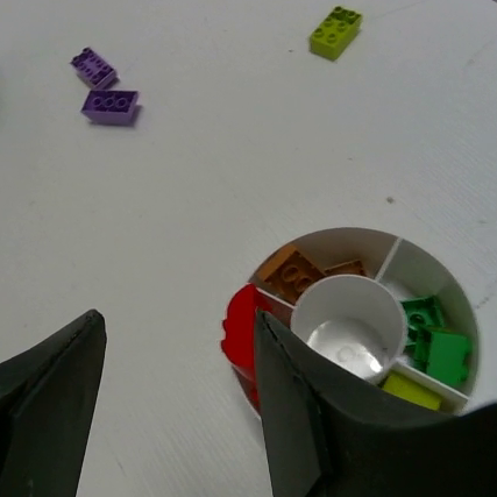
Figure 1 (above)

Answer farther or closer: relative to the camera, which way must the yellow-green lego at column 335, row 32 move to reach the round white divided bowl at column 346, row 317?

Closer.

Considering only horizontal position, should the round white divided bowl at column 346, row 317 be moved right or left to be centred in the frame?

Left.

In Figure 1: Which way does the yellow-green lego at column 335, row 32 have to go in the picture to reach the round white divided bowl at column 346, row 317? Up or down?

Down.

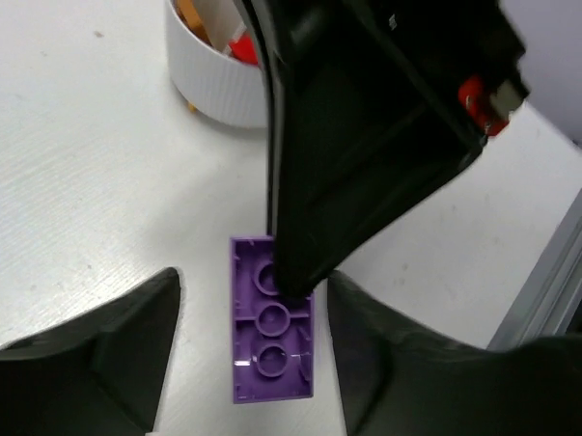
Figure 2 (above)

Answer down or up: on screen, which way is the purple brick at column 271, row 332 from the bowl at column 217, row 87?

Down.

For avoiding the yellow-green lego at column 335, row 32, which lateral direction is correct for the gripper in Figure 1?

Left.

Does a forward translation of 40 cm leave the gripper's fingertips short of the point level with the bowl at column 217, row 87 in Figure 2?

No.

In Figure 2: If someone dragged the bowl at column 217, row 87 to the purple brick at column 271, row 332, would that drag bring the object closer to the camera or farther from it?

Closer.

